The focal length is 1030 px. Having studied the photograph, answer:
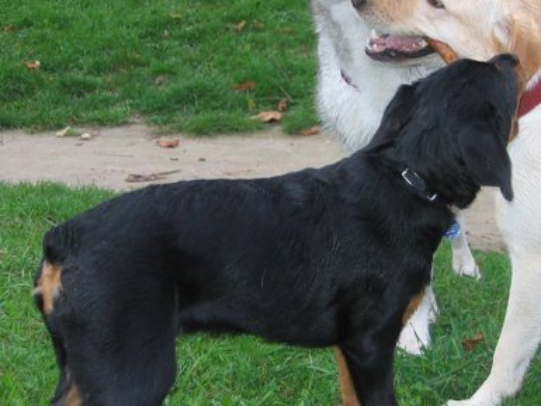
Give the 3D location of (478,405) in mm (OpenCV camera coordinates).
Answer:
(807, 785, 4000)

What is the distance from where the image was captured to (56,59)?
405 inches

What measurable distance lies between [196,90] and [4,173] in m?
2.19

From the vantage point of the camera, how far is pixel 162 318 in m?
3.17

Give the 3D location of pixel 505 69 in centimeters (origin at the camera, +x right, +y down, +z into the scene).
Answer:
(82, -47, 354)

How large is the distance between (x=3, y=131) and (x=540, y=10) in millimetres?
6265

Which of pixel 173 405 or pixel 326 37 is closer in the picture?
pixel 173 405

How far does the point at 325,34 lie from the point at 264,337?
8.19 ft

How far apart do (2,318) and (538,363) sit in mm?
2315

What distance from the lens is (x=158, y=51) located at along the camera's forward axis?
10494 mm

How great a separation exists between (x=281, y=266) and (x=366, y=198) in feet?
1.26

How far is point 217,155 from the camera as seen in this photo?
26.7 ft

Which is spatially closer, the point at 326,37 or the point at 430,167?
the point at 430,167

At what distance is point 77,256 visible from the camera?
318cm

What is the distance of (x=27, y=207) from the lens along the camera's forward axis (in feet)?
20.8

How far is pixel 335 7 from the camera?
5.29 metres

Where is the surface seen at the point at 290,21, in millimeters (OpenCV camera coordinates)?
(205, -1901, 10717)

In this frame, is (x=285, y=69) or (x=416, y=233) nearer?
(x=416, y=233)

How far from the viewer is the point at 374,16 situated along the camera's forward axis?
13.3 feet

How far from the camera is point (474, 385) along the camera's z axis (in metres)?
4.32

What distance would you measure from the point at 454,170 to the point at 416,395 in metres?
1.18

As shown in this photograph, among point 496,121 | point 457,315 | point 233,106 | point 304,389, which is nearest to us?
point 496,121

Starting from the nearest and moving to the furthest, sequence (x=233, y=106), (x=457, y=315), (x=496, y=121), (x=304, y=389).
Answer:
(x=496, y=121) < (x=304, y=389) < (x=457, y=315) < (x=233, y=106)
